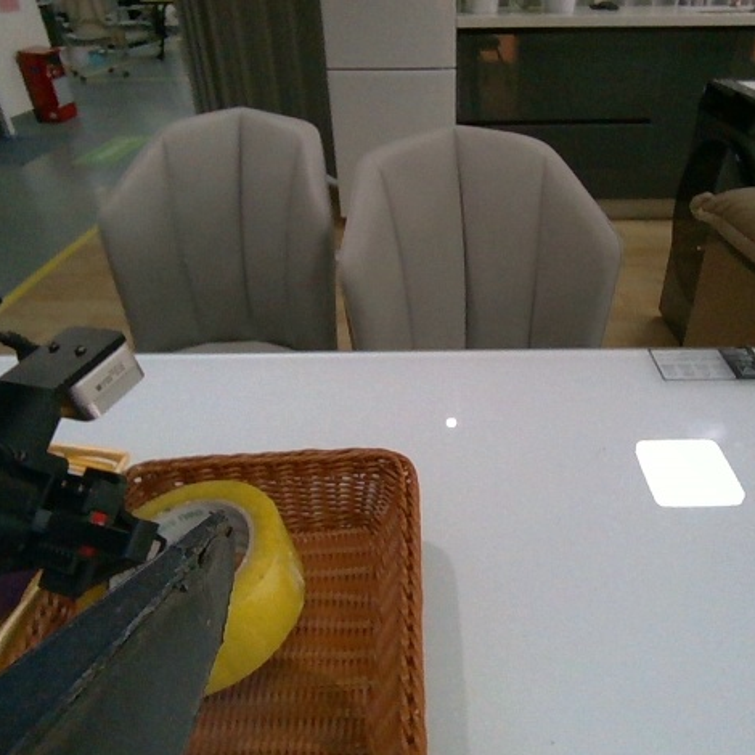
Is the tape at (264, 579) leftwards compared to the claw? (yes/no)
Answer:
Yes
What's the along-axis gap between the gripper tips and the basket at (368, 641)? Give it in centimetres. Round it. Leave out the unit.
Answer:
22
